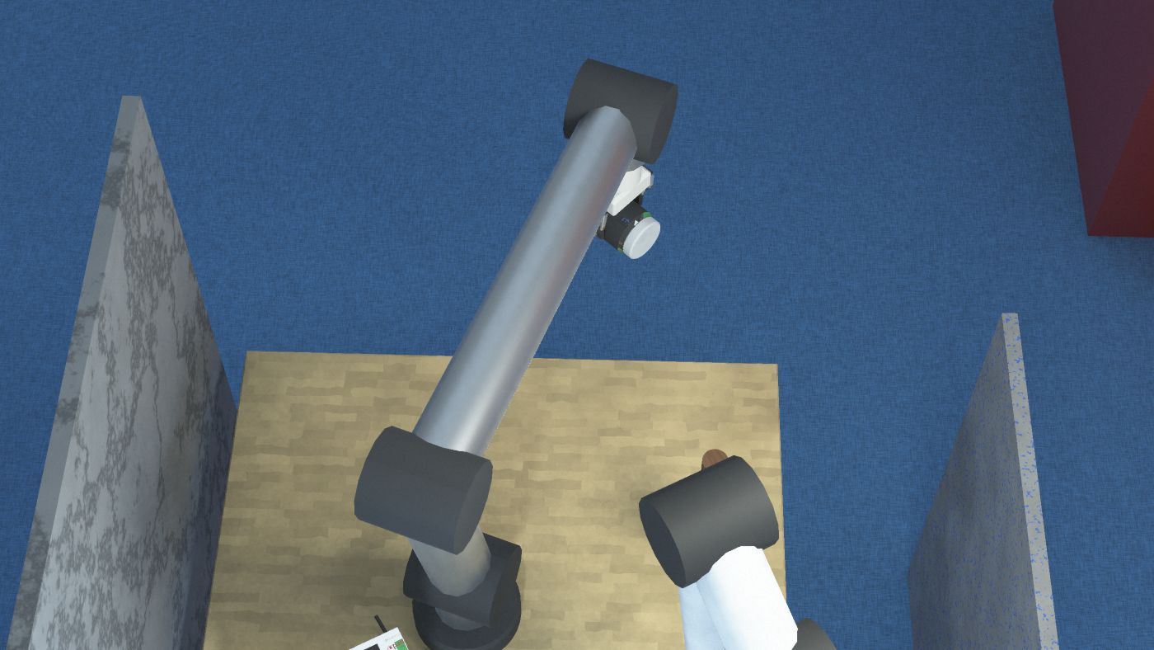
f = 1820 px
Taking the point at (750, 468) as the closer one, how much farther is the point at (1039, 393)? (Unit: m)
1.38 m.

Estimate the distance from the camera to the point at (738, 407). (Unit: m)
2.37 m.

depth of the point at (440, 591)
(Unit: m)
2.07 m.

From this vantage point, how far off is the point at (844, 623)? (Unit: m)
2.91 m.

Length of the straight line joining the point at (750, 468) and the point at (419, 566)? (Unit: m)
0.49 m.

